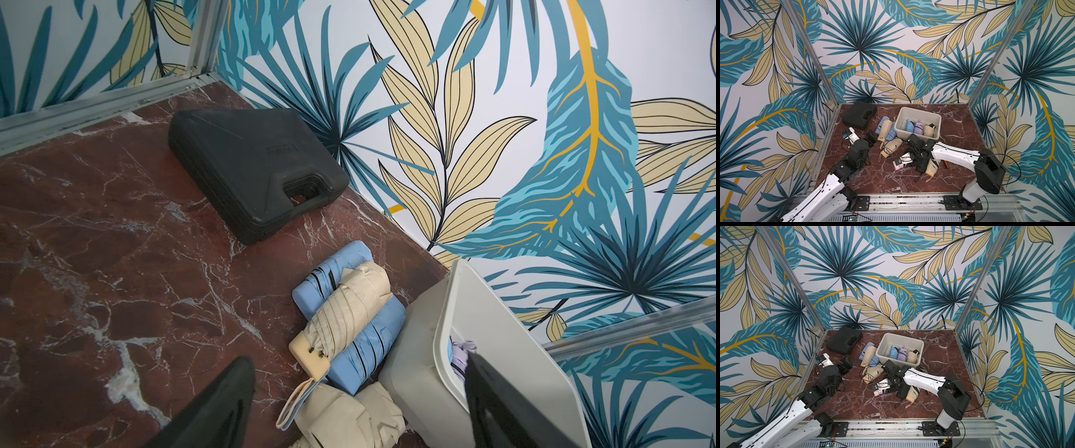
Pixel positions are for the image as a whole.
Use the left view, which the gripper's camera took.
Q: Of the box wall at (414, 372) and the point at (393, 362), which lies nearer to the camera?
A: the box wall at (414, 372)
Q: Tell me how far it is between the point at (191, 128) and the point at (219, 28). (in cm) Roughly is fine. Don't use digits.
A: twenty-nine centimetres
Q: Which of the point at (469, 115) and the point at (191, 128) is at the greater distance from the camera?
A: the point at (469, 115)
